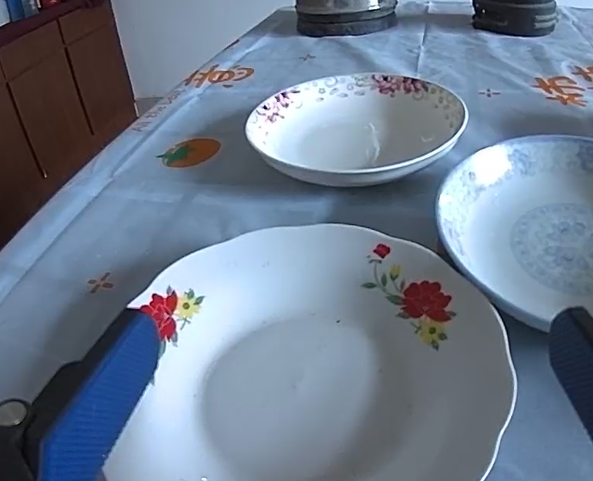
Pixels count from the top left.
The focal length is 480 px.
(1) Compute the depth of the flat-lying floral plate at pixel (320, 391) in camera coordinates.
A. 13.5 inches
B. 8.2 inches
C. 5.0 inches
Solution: B.
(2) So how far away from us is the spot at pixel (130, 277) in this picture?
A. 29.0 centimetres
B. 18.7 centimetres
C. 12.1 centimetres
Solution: A.
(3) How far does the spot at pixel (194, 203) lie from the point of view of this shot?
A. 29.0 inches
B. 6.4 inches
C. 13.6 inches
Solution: C.
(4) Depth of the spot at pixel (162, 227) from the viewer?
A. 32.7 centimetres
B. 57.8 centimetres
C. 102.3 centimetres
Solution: A.
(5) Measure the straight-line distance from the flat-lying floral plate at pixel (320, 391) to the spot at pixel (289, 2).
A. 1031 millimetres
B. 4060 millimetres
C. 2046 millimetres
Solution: C.
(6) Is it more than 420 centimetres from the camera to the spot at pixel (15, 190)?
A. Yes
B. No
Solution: B.
